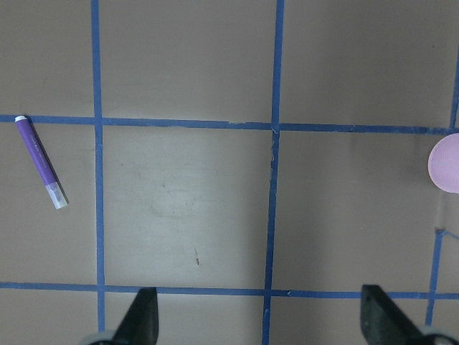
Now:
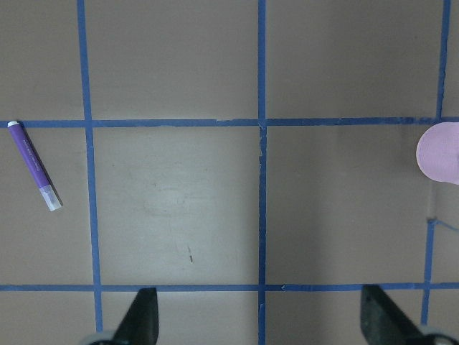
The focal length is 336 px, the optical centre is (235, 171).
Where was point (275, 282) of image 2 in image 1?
[281, 288]
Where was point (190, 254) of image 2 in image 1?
[196, 257]
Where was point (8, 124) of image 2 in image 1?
[16, 119]
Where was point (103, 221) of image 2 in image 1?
[109, 221]
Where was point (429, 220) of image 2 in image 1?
[437, 230]
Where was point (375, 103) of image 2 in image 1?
[389, 112]
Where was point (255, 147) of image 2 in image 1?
[267, 151]
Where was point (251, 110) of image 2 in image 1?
[264, 113]
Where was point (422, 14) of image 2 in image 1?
[441, 23]
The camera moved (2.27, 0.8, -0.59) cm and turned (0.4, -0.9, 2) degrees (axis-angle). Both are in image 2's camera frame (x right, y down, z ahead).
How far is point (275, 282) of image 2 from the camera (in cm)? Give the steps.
Match in image 1: (281, 288)
Lens distortion: small
With the camera's turn undone = (281, 288) rotated by (-0.4, 0.9, -2) degrees = (291, 289)
Parallax in x = 291 − 275 = 16 px
Pixels from centre = 291 − 235 = 56 px
Depth = (focal length × move right − pixels from centre × move ahead) ÷ parallax = (336 × 2.27 − 56 × (-0.59)) ÷ 16 = (762.72 − (-33.04)) ÷ 16 = 795.76 ÷ 16 = 49.7 cm
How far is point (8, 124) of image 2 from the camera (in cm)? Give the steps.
Match in image 1: (16, 119)
Lens distortion: small
With the camera's turn undone = (16, 119) rotated by (-0.4, 0.9, -2) degrees = (22, 129)
Parallax in x = 22 − 8 = 14 px
Pixels from centre = 22 − 235 = -213 px
Depth = (focal length × move right − pixels from centre × move ahead) ÷ parallax = (336 × 2.27 − (-213) × (-0.59)) ÷ 14 = (762.72 − 125.67) ÷ 14 = 637.05 ÷ 14 = 45.5 cm
